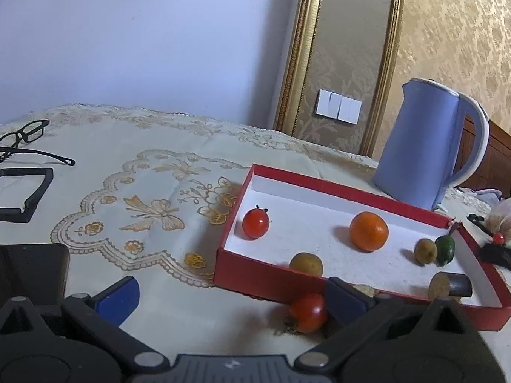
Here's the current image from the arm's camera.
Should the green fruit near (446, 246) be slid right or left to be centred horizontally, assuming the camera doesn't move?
Left
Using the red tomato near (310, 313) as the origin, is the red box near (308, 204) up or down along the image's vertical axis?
Up
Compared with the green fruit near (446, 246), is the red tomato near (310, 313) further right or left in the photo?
Left
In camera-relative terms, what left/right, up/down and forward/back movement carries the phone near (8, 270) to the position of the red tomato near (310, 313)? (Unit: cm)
Right by 20.8 cm / down by 2.2 cm / forward by 1.5 cm
